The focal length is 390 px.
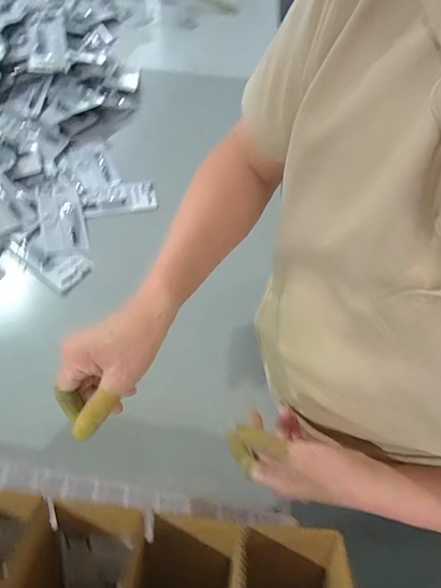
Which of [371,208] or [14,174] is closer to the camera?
[371,208]

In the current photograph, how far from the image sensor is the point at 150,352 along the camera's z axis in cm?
34.6

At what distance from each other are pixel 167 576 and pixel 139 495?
0.09 metres

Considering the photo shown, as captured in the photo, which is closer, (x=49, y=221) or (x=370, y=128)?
(x=370, y=128)

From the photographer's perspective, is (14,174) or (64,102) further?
(64,102)

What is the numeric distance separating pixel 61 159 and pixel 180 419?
1.918ft

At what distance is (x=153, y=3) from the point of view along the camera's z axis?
3.856ft

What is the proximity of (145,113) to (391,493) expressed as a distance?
2.971ft

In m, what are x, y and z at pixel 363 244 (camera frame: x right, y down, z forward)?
(0.092, -0.031, 0.254)

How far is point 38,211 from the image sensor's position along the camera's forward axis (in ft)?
2.33

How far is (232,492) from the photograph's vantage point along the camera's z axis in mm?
468

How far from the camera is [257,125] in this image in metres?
0.36

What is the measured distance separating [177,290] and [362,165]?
19.8 cm

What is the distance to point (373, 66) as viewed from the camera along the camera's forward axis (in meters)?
0.23

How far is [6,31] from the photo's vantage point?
0.83m

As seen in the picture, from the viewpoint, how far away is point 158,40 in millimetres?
1107

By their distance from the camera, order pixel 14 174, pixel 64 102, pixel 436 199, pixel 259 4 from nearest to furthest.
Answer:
pixel 436 199 < pixel 14 174 < pixel 64 102 < pixel 259 4

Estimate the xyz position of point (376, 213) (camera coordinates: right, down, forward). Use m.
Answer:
(0.094, -0.048, 0.240)

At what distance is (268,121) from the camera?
13.41 inches

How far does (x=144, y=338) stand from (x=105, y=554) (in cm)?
21.5

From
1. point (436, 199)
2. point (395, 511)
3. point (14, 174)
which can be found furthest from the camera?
point (14, 174)

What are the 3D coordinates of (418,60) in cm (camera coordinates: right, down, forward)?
(10.0, -11.7, 20.6)

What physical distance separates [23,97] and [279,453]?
0.86m
